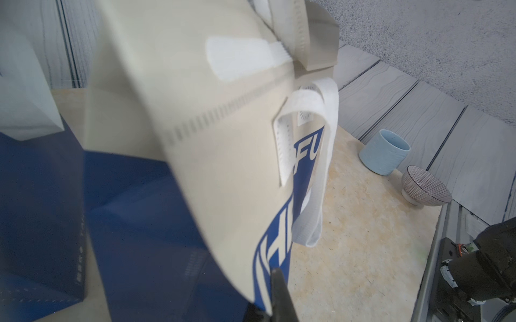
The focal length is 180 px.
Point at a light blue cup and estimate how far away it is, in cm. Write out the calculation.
Position in the image: (382, 154)
Endpoints: (370, 169), (398, 136)
Size in pixels = sqrt((398 - 370)^2 + (169 - 136)^2) = 43 px
True size ≈ 12.3 cm
Distance from the camera = focal length * true size / size in pixels = 180 * 12.3 / 43 = 51.5 cm
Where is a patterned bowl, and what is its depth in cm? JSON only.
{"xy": [425, 190], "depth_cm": 45.7}
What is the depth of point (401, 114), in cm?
56.4
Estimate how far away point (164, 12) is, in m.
0.038
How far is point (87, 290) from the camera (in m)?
0.182
